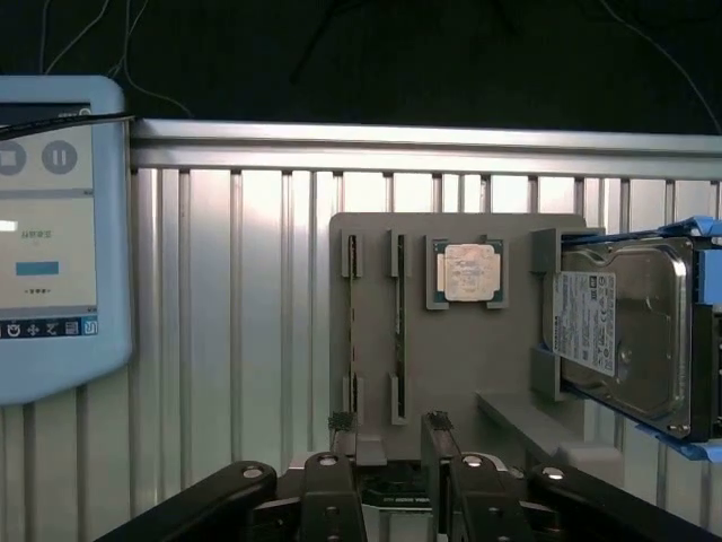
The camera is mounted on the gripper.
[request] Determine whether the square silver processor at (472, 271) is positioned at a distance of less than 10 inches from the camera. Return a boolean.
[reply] False
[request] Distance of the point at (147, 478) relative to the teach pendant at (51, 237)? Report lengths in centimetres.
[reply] 19.6 centimetres
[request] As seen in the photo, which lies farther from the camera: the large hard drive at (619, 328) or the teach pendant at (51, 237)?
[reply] The teach pendant
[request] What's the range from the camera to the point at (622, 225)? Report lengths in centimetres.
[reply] 37.1 centimetres
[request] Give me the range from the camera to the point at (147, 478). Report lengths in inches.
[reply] 13.6 inches
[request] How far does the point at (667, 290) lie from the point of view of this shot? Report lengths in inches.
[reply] 8.7 inches
